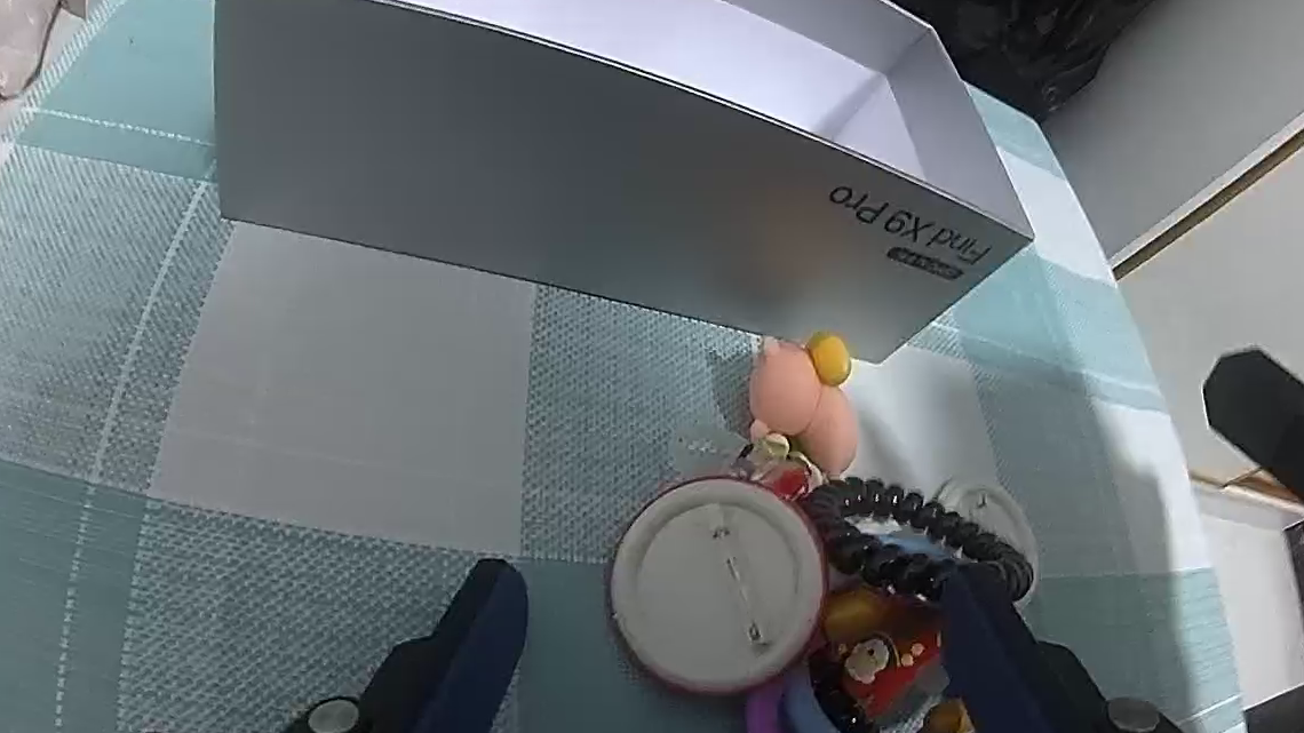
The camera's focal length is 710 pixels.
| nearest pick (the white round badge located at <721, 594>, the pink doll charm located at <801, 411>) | the white round badge |
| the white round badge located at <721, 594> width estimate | 0.039 metres |
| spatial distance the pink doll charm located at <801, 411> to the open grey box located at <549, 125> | 0.080 metres |
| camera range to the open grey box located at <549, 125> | 0.116 metres |
